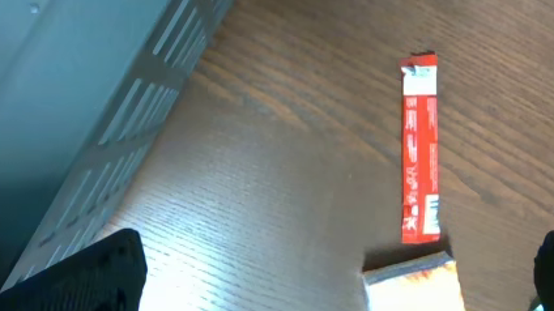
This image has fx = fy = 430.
- What's the forward offset of the red stick packet at [421, 228] from the fingertips along the tool axis? Report lengths in centimeters.
- approx. 20.0 cm
- How far left or right should I steer the arm to line up with the red stick packet at [421, 228]? Report lengths in centimeters.
- 7.1 cm to the right
